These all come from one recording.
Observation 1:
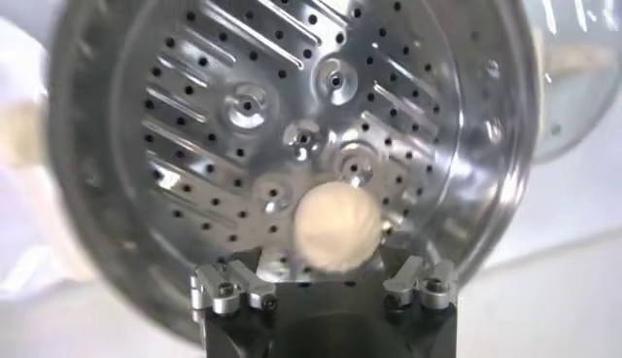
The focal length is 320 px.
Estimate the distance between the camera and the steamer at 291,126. around 25.7 cm
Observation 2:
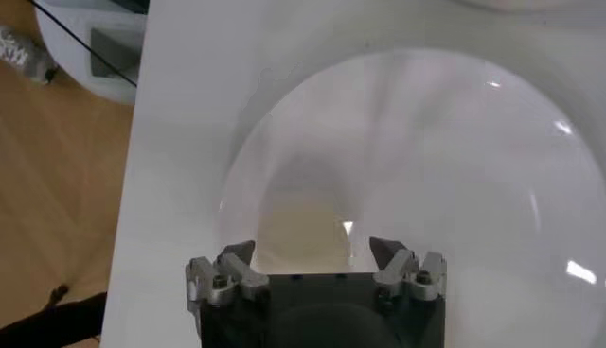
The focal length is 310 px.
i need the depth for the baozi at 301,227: around 27.2 cm
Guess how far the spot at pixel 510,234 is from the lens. around 26.5 cm
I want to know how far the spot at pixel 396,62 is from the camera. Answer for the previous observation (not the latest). around 26.3 cm
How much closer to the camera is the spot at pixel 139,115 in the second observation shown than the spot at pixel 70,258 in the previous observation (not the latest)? 9.2 cm
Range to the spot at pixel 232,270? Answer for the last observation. around 16.1 cm
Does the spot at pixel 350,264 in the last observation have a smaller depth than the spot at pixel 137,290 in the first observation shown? no
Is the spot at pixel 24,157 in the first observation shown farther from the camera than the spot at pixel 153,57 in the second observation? yes
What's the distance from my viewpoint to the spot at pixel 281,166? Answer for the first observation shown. around 26.4 cm
